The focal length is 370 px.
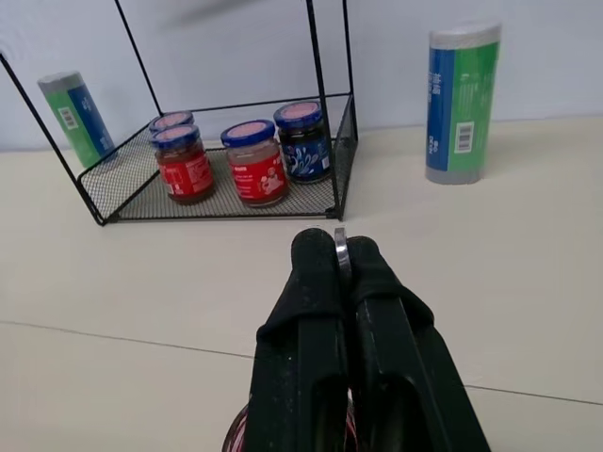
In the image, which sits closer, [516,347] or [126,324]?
[516,347]

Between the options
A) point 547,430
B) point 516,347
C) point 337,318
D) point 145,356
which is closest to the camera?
point 337,318

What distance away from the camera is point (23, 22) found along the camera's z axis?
0.59 meters

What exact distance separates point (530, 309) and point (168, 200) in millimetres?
399

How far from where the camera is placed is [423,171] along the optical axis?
1.380 ft

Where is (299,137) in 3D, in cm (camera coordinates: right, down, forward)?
(0.3, -9.8, 40.6)

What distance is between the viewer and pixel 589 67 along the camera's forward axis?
43.0 cm

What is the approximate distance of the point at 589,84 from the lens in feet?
1.44

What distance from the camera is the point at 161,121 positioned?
47.8cm

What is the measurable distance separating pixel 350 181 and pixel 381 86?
0.503 feet

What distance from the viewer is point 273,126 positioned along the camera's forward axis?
0.39 meters

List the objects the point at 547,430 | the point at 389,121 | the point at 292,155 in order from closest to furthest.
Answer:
the point at 547,430
the point at 292,155
the point at 389,121

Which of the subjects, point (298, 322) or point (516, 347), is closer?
point (298, 322)

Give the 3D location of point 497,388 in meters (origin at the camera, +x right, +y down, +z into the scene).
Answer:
(0.114, 0.092, 0.210)

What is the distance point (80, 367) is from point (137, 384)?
57 mm

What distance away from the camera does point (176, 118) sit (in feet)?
1.57

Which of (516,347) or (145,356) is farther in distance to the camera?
(145,356)

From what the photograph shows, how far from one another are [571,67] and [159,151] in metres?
0.49

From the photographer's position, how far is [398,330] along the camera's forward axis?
62 mm

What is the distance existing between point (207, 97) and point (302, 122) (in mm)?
240

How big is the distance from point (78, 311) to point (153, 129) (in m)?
0.24

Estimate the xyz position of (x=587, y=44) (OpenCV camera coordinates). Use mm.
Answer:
(329, -207, 418)

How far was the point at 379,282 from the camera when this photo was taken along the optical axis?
0.07 m
